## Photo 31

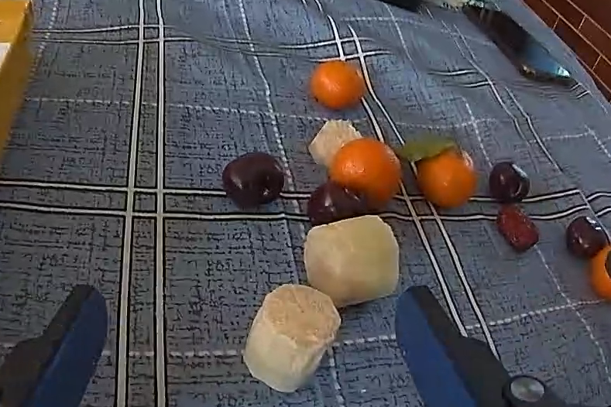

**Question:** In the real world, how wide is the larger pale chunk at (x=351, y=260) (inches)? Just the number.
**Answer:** 1.6

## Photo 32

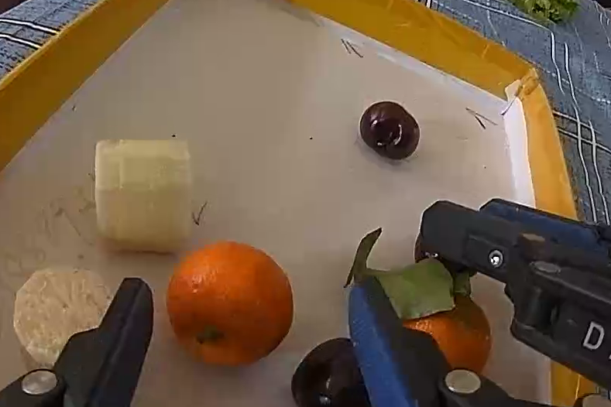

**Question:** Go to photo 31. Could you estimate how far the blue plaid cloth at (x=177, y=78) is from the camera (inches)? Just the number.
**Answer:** 12.0

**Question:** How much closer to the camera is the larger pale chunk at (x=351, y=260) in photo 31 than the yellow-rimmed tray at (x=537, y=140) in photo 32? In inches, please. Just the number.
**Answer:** 1.8

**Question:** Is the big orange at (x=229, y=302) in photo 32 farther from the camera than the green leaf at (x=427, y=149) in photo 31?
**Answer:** no

